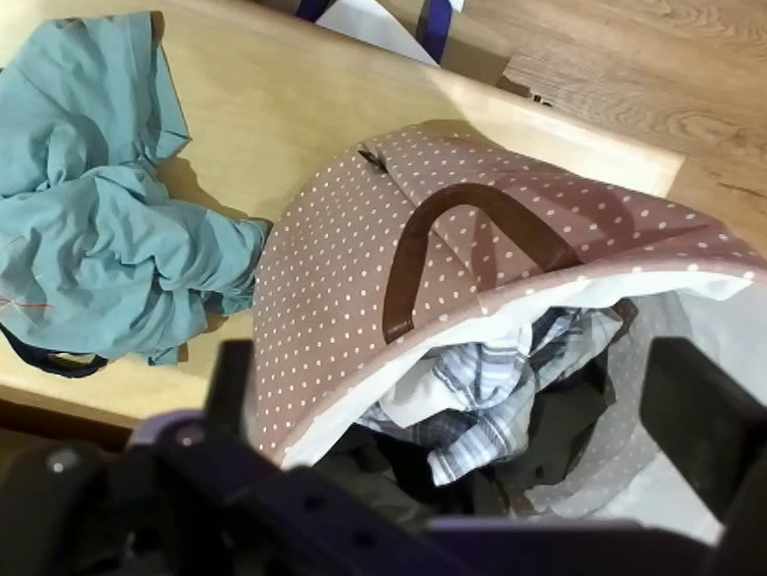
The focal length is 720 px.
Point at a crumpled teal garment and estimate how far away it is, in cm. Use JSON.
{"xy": [81, 228], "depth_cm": 69.3}
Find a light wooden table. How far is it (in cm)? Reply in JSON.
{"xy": [276, 119], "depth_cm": 76.4}
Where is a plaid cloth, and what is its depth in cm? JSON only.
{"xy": [501, 424], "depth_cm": 58.6}
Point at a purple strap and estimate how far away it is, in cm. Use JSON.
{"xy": [438, 18], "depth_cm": 94.4}
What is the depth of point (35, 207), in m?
0.683
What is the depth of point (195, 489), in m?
0.104
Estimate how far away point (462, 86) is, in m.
0.766
